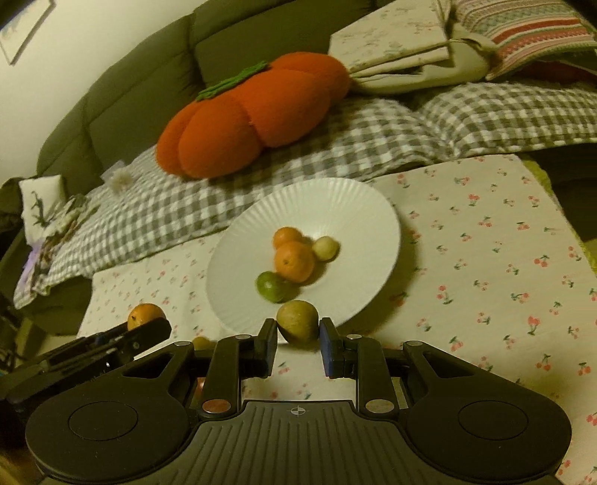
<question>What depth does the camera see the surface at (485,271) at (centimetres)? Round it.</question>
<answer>22</answer>
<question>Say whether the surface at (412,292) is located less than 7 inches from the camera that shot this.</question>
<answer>Nope.</answer>
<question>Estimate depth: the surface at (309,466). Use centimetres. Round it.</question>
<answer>4</answer>
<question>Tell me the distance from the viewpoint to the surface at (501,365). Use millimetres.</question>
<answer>165</answer>
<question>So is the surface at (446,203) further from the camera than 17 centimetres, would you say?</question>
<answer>Yep.</answer>
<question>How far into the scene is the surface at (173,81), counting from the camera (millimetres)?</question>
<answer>711</answer>
